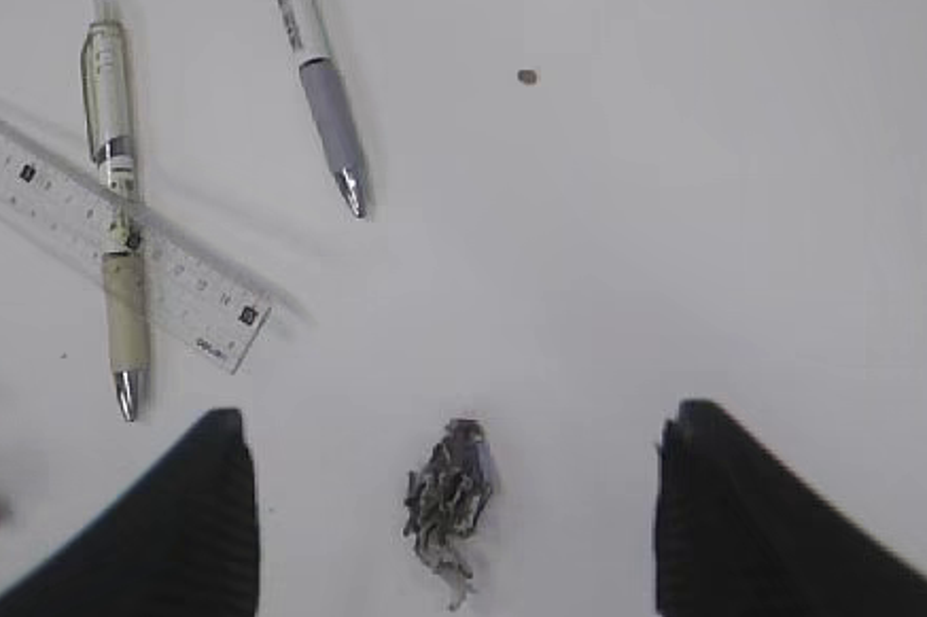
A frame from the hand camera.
To get my fingers lined up with the ruler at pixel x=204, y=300, which way and how far do I move sideways?
=> 75 mm to the left.
How far forward of the tool tip is the ruler, along the tool axis?
=> About 195 mm.
